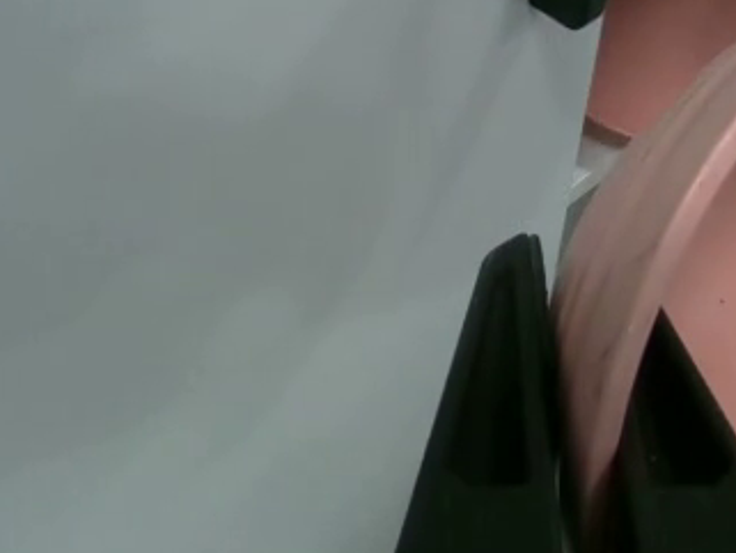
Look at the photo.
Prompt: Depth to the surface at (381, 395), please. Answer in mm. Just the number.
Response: 313

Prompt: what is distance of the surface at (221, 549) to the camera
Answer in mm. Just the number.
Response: 293

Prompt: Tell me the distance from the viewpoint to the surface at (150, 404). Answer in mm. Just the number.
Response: 203

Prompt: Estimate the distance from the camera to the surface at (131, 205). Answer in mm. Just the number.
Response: 160

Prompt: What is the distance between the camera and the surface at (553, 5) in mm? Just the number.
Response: 225

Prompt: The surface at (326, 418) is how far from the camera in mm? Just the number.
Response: 288

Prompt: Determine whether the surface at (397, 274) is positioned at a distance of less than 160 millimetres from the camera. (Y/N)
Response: N

